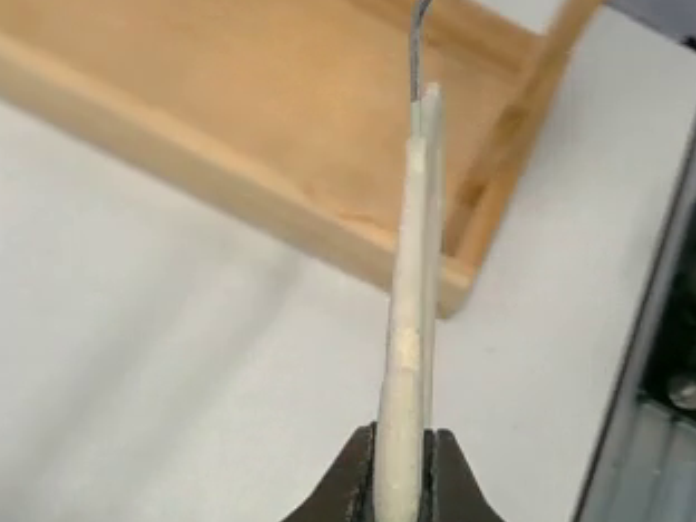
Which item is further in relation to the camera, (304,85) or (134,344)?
(304,85)

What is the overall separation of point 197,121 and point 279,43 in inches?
3.91

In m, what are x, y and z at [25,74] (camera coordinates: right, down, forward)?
(-0.203, -0.117, 0.593)

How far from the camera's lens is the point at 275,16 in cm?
70.3

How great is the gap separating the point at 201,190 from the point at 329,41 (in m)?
0.17

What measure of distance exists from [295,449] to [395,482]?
0.45m

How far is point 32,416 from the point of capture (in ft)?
1.75

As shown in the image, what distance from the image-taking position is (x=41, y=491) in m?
0.51

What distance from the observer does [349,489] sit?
0.366 feet

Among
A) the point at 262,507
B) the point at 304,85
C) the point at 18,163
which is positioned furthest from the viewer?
the point at 304,85

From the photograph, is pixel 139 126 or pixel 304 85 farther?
pixel 304 85

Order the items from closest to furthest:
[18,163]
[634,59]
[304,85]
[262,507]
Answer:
[262,507]
[18,163]
[304,85]
[634,59]

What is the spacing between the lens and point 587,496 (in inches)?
22.56

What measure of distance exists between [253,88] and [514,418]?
30.6 centimetres

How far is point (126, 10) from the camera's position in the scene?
678mm

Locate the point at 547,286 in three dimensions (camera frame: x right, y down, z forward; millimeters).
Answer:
(149, 19, 647)

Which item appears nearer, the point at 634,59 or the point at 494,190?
the point at 494,190

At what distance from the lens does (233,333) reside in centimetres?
58.1

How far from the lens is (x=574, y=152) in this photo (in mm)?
714

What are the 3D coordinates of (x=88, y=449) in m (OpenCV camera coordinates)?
(-0.153, 0.112, 0.528)

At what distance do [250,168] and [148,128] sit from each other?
69mm

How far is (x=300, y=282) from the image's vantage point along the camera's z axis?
0.61m

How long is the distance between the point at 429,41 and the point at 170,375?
34.4cm
